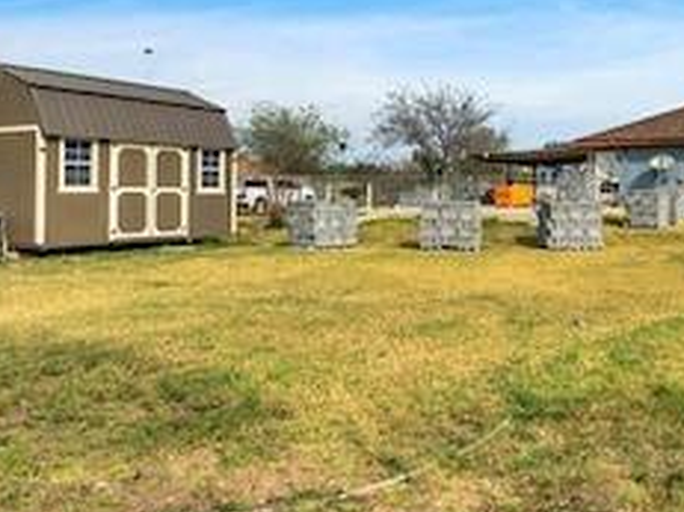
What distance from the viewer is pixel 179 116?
883 inches

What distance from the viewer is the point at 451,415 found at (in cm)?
611

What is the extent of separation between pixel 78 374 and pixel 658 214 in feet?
66.1

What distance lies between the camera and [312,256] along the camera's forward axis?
19264 mm

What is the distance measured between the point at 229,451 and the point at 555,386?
2643 millimetres

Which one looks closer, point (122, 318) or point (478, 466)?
point (478, 466)

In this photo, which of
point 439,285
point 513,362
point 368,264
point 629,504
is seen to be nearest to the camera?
point 629,504

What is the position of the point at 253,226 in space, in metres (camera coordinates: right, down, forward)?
(-2.64, -0.99, 28.98)

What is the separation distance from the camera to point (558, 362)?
765 cm

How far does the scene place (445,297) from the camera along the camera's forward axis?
12156mm

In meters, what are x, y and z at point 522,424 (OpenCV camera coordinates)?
(1.22, 1.12, 5.84)

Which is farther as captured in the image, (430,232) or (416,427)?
(430,232)

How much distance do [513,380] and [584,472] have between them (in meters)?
2.17

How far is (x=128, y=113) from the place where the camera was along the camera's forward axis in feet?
69.2

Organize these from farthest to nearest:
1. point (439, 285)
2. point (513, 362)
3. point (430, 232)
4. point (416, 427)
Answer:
point (430, 232) → point (439, 285) → point (513, 362) → point (416, 427)

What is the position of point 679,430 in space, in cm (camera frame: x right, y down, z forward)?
(218, 113, 550)

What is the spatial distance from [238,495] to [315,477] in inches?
17.2

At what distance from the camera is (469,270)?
15.8 m

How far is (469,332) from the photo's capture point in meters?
9.26

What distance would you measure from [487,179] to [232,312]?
40546 mm

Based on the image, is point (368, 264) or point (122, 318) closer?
point (122, 318)

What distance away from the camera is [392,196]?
46210 mm

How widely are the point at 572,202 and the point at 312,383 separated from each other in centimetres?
1339
